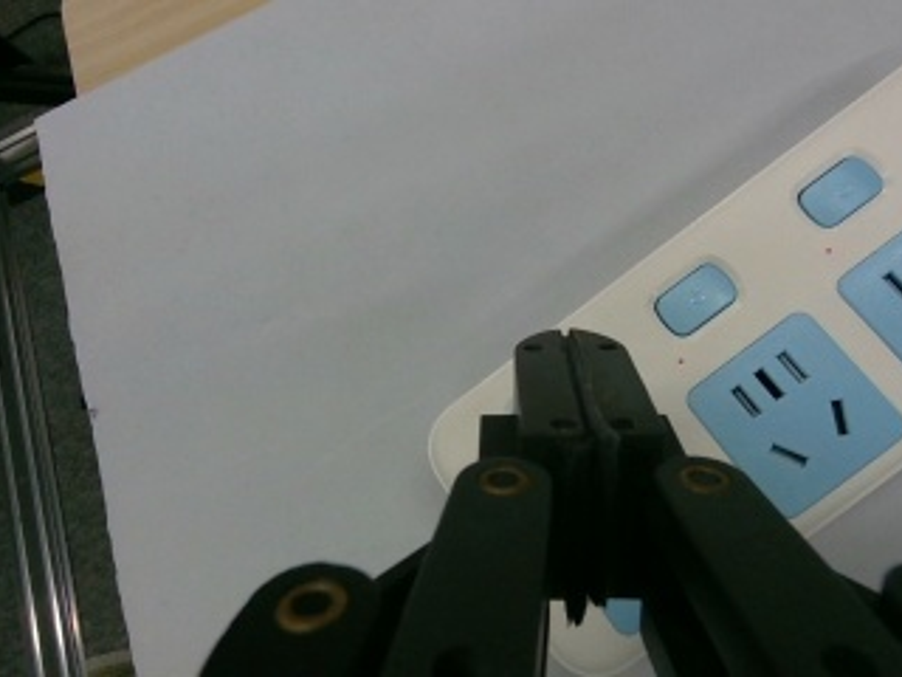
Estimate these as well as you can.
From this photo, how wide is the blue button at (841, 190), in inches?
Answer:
About 0.4 in, judging by the image.
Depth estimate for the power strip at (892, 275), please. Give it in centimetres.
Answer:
Roughly 13.5 cm.
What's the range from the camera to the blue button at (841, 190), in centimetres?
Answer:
I'd say 14.1 cm.
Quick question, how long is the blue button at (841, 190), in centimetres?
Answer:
Around 1.7 cm long.
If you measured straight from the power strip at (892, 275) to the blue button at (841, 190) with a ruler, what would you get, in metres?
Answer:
roughly 0.023 m
